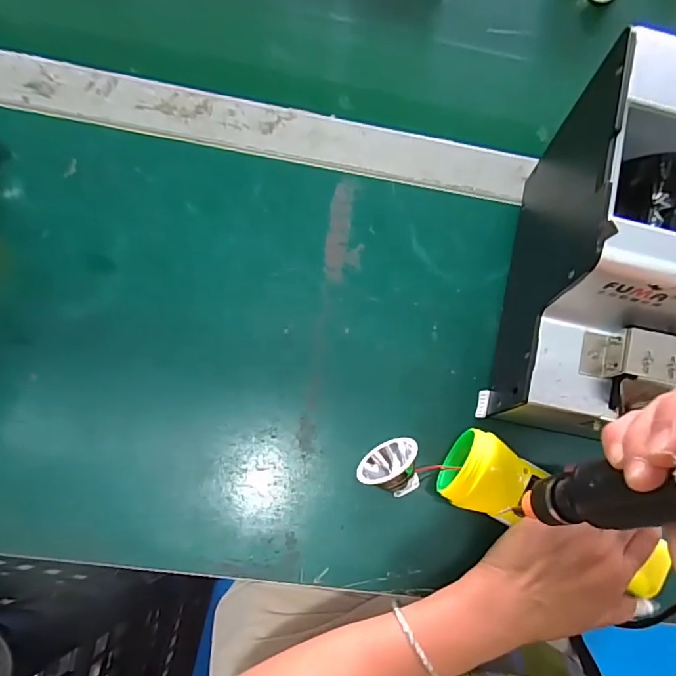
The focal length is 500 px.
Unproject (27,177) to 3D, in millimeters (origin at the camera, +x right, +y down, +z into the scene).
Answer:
(-210, -104, 399)

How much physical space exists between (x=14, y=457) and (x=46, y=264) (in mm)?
130

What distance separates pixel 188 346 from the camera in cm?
36.2

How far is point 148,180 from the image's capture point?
39.1cm

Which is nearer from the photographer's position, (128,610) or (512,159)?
(512,159)

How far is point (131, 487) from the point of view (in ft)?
1.129

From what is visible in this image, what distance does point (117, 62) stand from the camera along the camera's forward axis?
525mm

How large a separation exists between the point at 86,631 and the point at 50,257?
1.274 ft

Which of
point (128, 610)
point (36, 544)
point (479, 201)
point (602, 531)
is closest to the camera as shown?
point (602, 531)

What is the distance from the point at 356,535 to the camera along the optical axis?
326 mm

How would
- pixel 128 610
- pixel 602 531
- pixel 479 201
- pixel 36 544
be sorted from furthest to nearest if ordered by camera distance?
pixel 128 610 → pixel 479 201 → pixel 36 544 → pixel 602 531

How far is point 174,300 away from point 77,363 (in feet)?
0.250

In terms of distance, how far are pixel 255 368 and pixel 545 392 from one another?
0.643ft

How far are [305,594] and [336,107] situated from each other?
39.4 cm

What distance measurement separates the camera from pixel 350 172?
1.288ft

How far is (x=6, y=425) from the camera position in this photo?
351mm

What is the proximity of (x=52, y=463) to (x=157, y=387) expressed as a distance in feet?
0.274

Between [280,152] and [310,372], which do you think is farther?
[280,152]

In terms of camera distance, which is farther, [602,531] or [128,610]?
[128,610]

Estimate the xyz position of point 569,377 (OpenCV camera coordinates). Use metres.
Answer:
(0.133, 0.023, 0.270)

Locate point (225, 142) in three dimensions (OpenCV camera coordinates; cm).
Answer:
(-7.6, -13.3, 40.0)

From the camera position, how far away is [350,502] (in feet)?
1.092

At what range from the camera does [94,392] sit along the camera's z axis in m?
0.355
